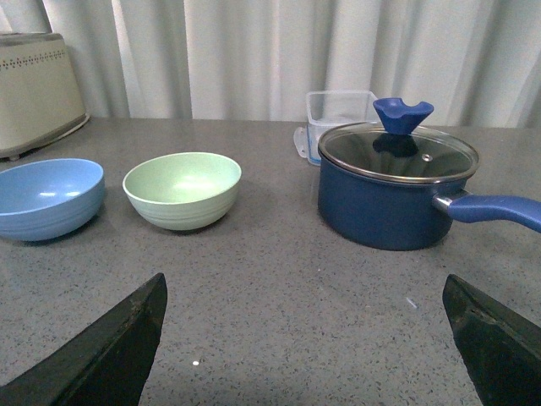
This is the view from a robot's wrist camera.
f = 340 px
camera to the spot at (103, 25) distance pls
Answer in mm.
702 millimetres
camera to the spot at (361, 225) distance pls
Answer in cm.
35.6 centimetres
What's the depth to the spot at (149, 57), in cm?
71.7 centimetres
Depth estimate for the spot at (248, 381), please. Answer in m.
0.234 metres
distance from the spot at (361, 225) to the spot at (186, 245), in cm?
19.0 centimetres
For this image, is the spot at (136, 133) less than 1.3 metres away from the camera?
Yes
